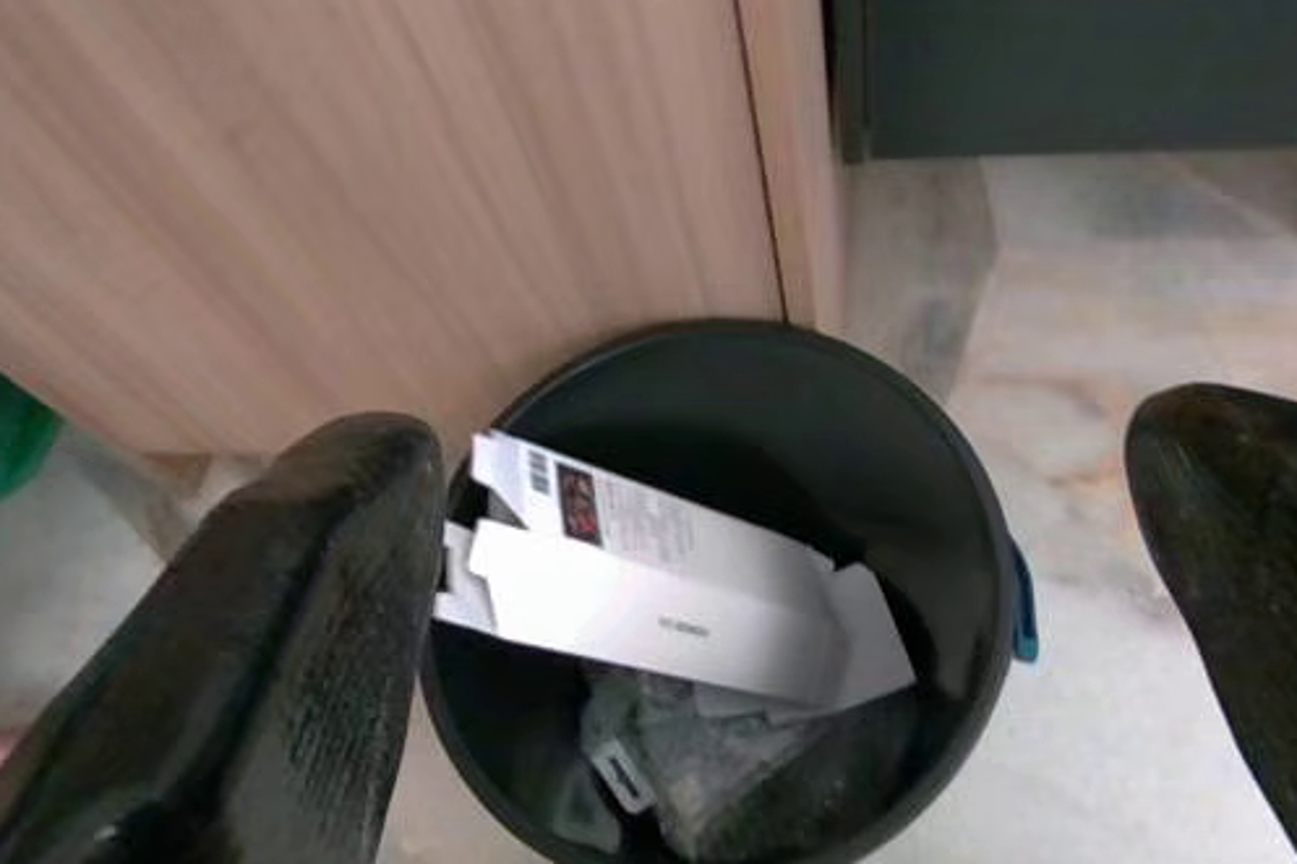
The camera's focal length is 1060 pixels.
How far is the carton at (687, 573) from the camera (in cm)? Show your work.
Real size ~ 9.7 cm
Edges: (658, 674), (707, 509)
Size in the image = sqrt((707 - 658)**2 + (674 - 509)**2) = 172 px
Depth = focal length * real size / size in the image = 1060 * 9.7 / 172 = 59.8 cm
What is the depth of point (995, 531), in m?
0.49
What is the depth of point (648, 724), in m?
0.60
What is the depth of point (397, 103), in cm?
48.6
